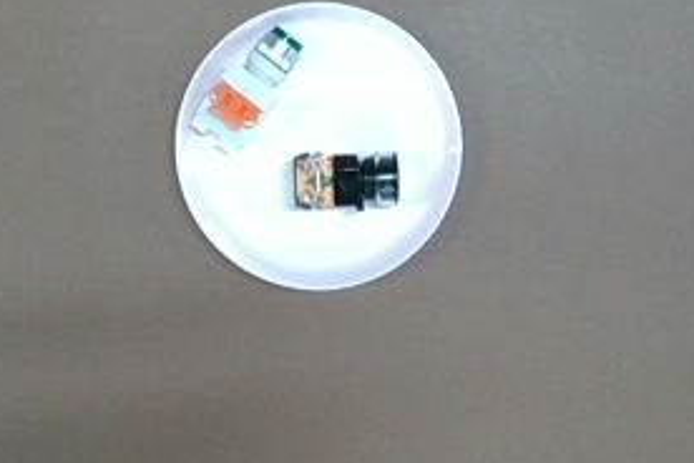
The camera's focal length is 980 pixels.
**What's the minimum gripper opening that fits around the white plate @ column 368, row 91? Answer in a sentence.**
The white plate @ column 368, row 91 measures 7.2 inches across.

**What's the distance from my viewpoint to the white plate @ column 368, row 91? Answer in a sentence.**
The distance from the camera to the white plate @ column 368, row 91 is 25.0 inches.

